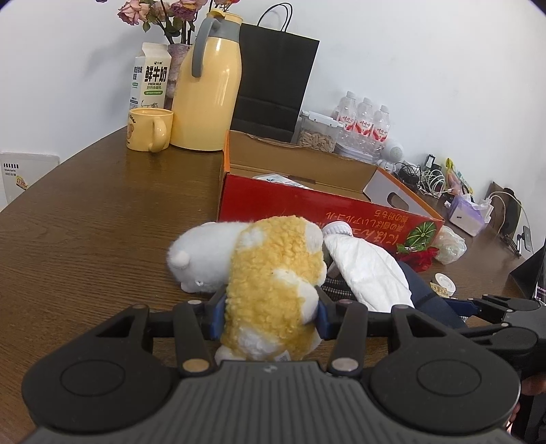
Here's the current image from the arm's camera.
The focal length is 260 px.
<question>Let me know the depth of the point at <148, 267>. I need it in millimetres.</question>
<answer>213</answer>
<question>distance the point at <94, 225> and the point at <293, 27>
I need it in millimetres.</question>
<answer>728</answer>
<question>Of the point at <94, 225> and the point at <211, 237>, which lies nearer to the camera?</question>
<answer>point at <211, 237></answer>
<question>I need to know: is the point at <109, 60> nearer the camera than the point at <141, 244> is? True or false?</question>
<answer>false</answer>
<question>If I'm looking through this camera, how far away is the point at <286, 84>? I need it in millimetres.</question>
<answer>580</answer>
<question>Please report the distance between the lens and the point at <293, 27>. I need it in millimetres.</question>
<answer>578</answer>
